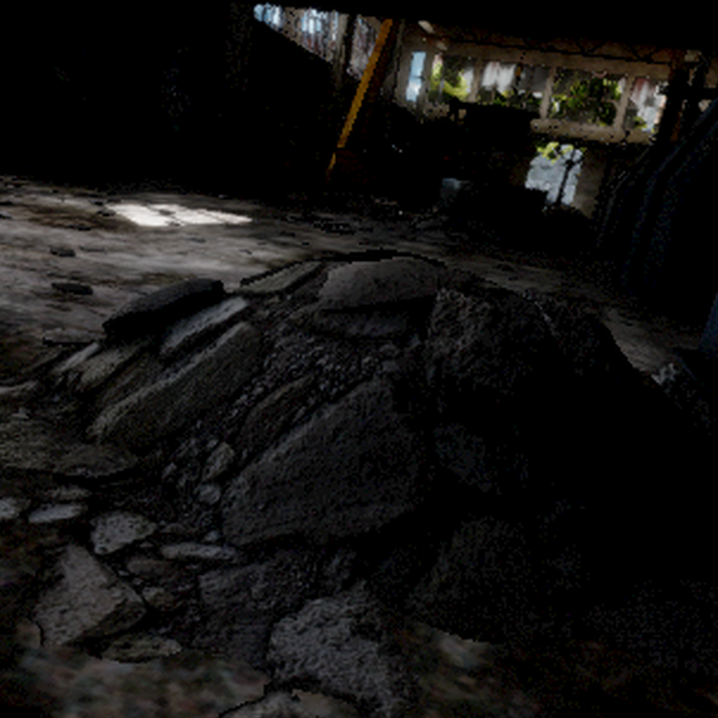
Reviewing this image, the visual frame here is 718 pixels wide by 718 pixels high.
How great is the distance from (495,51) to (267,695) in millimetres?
49590

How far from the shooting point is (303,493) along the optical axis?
56.6 inches

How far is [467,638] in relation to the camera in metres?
1.18

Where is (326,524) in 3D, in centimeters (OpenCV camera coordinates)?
(-6, 31, 135)

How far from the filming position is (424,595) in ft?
4.22

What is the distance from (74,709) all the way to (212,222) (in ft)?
24.3

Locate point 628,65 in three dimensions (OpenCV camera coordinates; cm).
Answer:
(1422, -1520, 4540)

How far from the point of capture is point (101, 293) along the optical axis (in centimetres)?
345

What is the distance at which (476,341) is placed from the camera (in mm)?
1662

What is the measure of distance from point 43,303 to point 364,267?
1.73m

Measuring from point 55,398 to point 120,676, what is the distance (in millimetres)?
1102

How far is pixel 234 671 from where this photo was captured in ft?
3.26

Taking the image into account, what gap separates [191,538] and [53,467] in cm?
40

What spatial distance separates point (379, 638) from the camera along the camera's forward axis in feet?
3.71

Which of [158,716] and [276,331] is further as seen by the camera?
[276,331]

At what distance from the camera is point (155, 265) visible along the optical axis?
4.55 metres

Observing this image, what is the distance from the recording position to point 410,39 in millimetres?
47834

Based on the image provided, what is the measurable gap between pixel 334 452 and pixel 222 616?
46cm

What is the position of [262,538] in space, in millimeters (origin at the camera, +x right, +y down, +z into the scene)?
(-180, 334, 1351)
